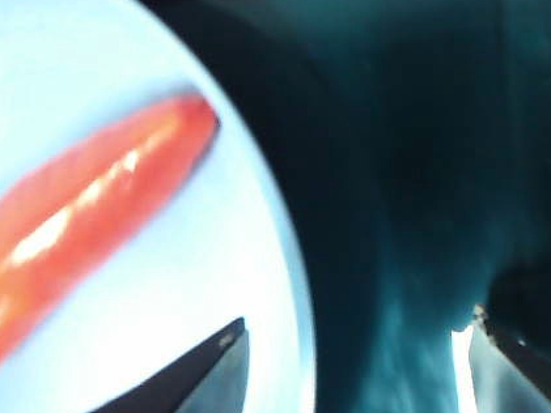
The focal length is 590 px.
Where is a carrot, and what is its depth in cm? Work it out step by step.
Pixel: (4, 272)
Endpoints: (5, 194), (85, 276)
Size in pixels = sqrt((85 - 5)^2 + (276 - 194)^2) = 115 px
Actual size: about 3.0 cm
Distance from the camera = focal length * actual size / size in pixels = 590 * 3.0 / 115 = 15.4 cm
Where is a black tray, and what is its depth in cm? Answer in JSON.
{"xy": [382, 43], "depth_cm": 14.6}
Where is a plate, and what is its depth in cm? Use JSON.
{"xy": [45, 54], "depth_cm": 16.7}
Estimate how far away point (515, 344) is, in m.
0.115
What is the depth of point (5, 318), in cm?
17.2
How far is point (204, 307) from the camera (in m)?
0.173
